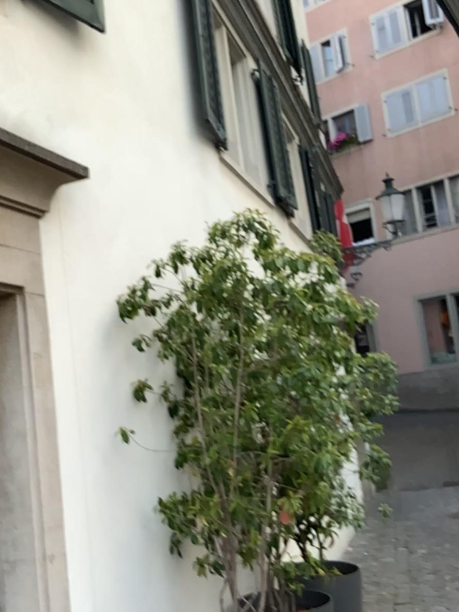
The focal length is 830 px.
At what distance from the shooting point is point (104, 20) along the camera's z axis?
177 inches

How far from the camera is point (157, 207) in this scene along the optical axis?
4968 mm

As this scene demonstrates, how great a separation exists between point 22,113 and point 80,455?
151 cm

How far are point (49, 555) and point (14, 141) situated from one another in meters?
1.68

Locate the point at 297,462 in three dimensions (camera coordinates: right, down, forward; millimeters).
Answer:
(314, 727, 3897)

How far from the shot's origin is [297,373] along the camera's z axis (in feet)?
12.7

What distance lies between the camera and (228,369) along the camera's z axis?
3.95 metres

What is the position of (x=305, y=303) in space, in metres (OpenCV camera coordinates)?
(0.36, -0.01, 3.96)

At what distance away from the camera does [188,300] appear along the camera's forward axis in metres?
4.18

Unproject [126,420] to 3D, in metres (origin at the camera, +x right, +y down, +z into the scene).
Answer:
(-0.51, 0.56, 4.10)

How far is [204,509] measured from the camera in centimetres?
392

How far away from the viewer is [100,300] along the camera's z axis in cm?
404

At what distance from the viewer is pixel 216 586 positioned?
4.64m

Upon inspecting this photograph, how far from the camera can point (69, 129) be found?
4.01 m
